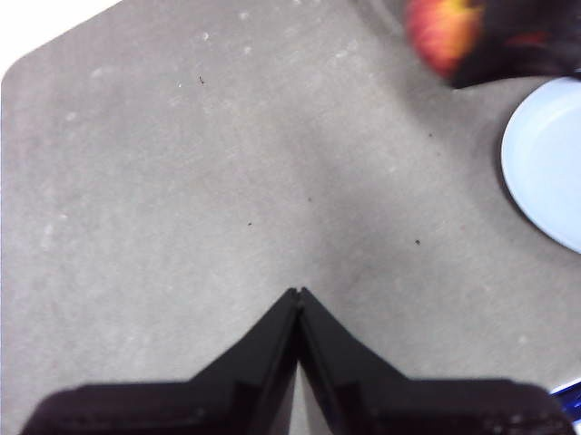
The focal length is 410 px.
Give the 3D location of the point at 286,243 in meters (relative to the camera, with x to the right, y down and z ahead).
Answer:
(-0.012, 0.027, 0.436)

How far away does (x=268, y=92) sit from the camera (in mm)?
532

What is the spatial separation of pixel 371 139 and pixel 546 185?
0.18 m

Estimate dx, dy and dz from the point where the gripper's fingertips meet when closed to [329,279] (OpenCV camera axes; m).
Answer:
(0.030, 0.031, 0.283)

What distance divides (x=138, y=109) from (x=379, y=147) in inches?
14.00

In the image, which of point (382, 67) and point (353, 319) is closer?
point (353, 319)

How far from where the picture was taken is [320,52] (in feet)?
1.75

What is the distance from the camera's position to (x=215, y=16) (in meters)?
0.63

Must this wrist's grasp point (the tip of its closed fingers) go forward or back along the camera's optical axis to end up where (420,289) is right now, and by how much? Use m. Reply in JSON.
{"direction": "forward", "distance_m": 0.254}

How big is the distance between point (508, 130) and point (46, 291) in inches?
21.35

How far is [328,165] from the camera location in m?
0.46

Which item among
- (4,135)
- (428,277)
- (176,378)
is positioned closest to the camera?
(428,277)

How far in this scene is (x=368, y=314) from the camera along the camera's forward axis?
38.2 cm

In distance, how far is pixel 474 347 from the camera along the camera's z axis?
13.62 inches

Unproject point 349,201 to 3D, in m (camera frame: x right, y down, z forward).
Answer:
(0.055, -0.017, 0.435)

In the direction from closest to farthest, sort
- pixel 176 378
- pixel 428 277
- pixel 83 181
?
1. pixel 428 277
2. pixel 176 378
3. pixel 83 181

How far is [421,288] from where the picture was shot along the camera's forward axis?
37.8cm

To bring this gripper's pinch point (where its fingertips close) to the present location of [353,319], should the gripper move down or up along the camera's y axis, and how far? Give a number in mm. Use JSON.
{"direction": "down", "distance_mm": 65}

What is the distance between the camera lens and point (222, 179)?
496 millimetres

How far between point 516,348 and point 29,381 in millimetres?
495

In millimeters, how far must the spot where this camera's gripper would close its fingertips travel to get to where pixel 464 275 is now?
291

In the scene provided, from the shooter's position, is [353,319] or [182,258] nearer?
[353,319]

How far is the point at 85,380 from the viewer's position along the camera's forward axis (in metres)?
0.44

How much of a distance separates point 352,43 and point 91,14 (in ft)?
1.63

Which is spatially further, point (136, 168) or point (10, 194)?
point (10, 194)

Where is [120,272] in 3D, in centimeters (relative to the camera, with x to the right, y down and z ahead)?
(-20.6, 6.3, 48.2)

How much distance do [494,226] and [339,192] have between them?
0.505ft
